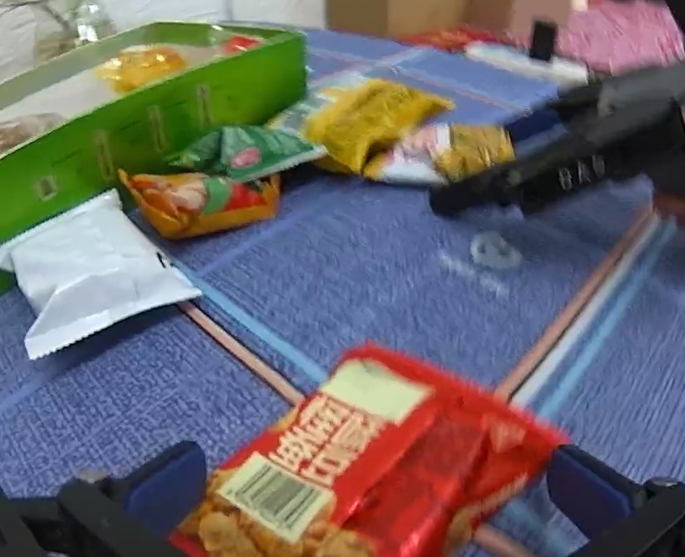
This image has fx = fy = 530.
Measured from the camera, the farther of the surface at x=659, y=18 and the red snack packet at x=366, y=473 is the surface at x=659, y=18.
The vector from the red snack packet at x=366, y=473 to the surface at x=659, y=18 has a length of one thousand nine hundred thirty-four millimetres.
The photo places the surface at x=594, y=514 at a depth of one hundred three millimetres.
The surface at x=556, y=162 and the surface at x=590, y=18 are one thousand three hundred seventy-six millimetres apart.
